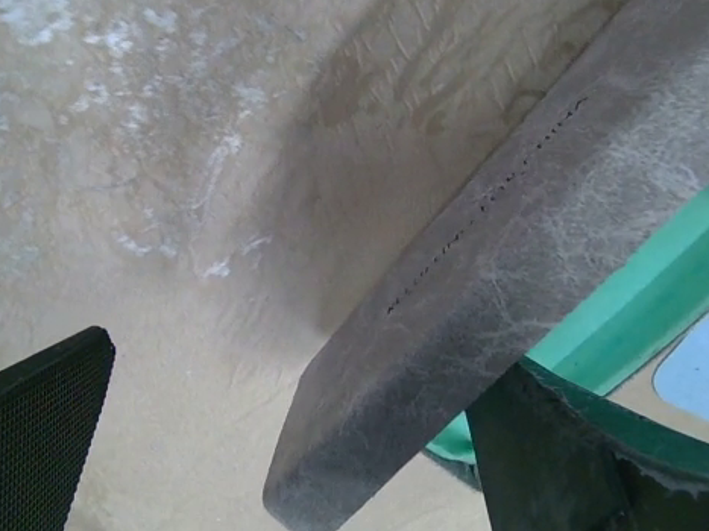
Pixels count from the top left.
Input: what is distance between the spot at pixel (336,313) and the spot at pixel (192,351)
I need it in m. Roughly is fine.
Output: ~0.05 meters
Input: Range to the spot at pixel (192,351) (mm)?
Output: ~210 millimeters
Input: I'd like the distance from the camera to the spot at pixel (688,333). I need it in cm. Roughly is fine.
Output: ~21 centimeters
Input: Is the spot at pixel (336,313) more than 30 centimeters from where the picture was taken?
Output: nope
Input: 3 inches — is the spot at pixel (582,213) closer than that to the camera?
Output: nope
